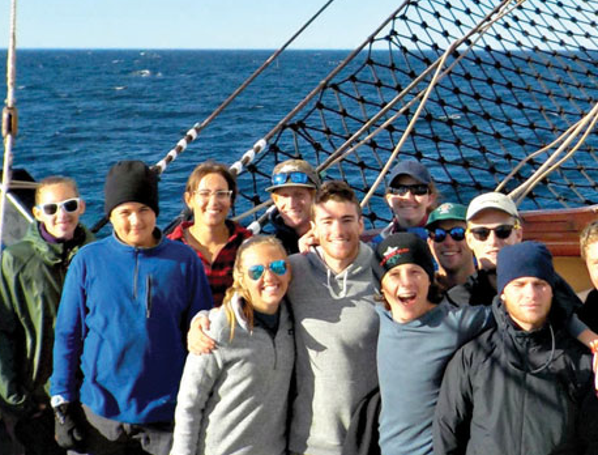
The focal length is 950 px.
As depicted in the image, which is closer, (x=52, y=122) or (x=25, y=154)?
(x=25, y=154)

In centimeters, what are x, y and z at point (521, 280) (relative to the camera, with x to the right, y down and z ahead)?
(49, 12, 211)

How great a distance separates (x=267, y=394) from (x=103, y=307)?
0.52 metres

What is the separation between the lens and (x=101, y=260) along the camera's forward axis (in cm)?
264

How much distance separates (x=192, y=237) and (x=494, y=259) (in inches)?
38.6

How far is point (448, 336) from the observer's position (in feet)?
7.50

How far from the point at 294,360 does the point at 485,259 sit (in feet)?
1.88

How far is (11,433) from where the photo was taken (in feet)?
10.1

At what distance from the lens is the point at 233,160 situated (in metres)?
19.0

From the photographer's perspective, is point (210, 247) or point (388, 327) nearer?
point (388, 327)

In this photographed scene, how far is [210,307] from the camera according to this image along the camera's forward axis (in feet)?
8.93

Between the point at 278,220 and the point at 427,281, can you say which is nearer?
the point at 427,281

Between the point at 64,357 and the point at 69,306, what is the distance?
0.47 ft

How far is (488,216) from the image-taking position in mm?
2531

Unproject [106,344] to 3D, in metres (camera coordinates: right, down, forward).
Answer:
(-0.53, 0.32, 2.61)

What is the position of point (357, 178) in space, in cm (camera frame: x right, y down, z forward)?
(95, -80, 1555)

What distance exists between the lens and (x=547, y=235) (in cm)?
440

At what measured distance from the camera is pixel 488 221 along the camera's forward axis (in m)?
2.53

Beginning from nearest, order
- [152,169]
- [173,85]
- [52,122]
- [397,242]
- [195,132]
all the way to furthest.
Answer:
[397,242]
[152,169]
[195,132]
[52,122]
[173,85]

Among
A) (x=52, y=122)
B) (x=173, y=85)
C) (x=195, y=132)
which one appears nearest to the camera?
(x=195, y=132)

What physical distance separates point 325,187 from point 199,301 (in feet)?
1.61

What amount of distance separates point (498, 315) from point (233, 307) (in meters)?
0.67

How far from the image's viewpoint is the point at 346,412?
247 cm
